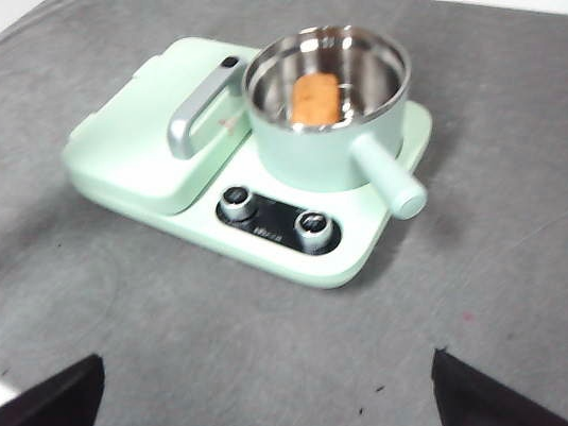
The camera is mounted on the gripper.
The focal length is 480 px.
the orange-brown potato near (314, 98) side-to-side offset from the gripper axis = 1.7 inches to the right.
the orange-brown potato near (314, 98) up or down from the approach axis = Up.
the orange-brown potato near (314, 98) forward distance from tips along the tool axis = 14.0 inches.
